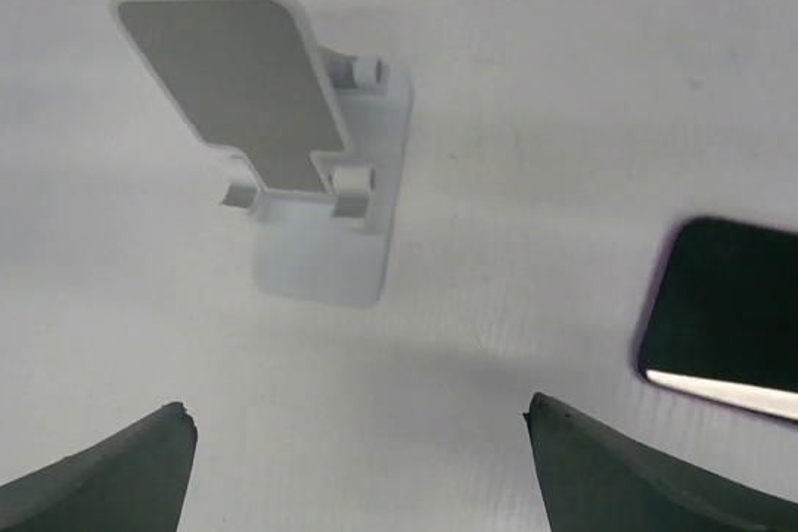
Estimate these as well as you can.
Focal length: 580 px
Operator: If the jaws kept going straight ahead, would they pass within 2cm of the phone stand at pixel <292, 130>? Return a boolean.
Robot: False
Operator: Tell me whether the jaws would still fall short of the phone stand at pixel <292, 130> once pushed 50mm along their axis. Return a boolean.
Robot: True
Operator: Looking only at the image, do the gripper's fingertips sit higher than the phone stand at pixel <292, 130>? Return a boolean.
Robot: False
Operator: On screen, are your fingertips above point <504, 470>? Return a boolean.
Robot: True
